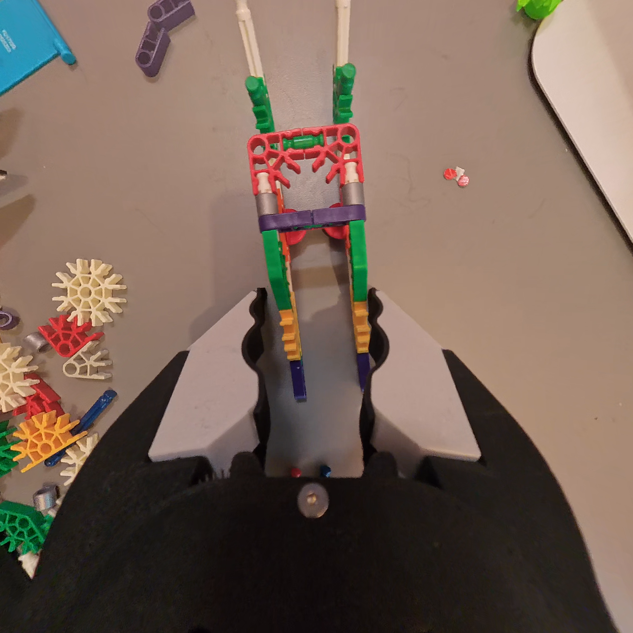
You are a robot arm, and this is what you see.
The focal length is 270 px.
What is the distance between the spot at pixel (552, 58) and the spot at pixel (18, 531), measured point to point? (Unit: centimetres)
roughly 40.2 centimetres

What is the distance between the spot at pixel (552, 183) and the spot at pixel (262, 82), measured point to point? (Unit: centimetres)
roughly 16.4 centimetres

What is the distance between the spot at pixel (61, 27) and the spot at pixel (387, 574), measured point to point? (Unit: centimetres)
roughly 27.2 centimetres

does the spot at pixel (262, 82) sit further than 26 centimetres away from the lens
nope

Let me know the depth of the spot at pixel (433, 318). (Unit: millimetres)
roughly 156 millimetres

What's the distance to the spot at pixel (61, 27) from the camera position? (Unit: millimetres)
roughly 147 millimetres

